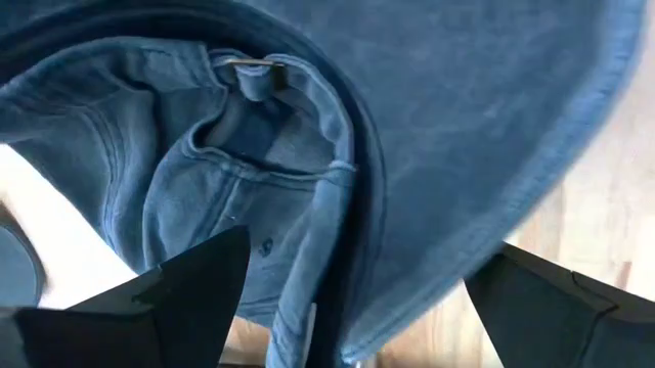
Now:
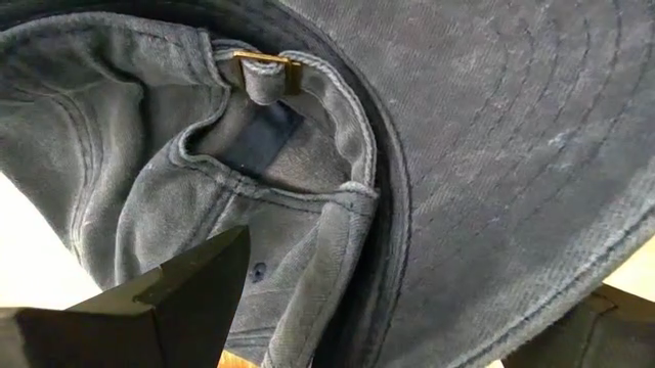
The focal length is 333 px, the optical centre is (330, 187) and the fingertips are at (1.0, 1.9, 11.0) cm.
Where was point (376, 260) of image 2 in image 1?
[360, 224]
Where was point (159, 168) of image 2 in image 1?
[173, 161]
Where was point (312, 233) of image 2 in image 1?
[308, 208]
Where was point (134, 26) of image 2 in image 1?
[143, 45]
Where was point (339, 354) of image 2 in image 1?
[337, 302]
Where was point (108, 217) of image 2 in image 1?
[134, 207]
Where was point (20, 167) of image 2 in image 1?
[57, 170]
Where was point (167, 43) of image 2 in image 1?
[171, 57]
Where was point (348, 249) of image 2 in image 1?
[336, 218]
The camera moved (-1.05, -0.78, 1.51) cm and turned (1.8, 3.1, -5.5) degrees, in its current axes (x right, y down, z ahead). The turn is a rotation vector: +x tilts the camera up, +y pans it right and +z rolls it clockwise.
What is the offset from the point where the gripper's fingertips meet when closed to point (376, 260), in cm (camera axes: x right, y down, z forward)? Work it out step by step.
In image 1: (360, 224)
Lens distortion: small
With the camera's turn undone = (360, 224) rotated by (-1.8, -3.1, 5.5) degrees = (338, 236)
Parallax in x = 338 − 376 = -38 px
Pixels from centre = 338 − 330 = 8 px
Depth = (focal length × move right − pixels from centre × move ahead) ÷ parallax = (333 × (-1.05) − 8 × 1.51) ÷ (-38) = (-349.65 − 12.08) ÷ (-38) = -361.73 ÷ (-38) = 9.5 cm
Right of the camera = (x − centre x) × depth ÷ focal length = (376 − 330) × 9.5 ÷ 333 = 1.3 cm
Down from the camera = (y − centre y) × depth ÷ focal length = (260 − 187) × 9.5 ÷ 333 = 2.1 cm
Offset = (right, down, depth) − fingertips = (1.3, 2.1, 9.5) − (1.0, 1.9, 11.0) = (0.3, 0.2, -1.5) cm
Between the fingers? yes
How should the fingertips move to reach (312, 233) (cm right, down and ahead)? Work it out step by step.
In image 1: (308, 208)
Lens distortion: small
With the camera's turn undone = (308, 208) rotated by (-1.8, -3.1, 5.5) degrees = (287, 216)
Parallax in x = 287 − 312 = -25 px
Pixels from centre = 287 − 330 = -43 px
Depth = (focal length × move right − pixels from centre × move ahead) ÷ parallax = (333 × (-1.05) − (-43) × 1.51) ÷ (-25) = (-349.65 − (-64.93)) ÷ (-25) = -284.72 ÷ (-25) = 11.4 cm
Right of the camera = (x − centre x) × depth ÷ focal length = (312 − 330) × 11.4 ÷ 333 = -0.6 cm
Down from the camera = (y − centre y) × depth ÷ focal length = (233 − 187) × 11.4 ÷ 333 = 1.6 cm
Offset = (right, down, depth) − fingertips = (-0.6, 1.6, 11.4) − (1.0, 1.9, 11.0) = (-1.6, -0.3, 0.4) cm
Between the fingers? maybe
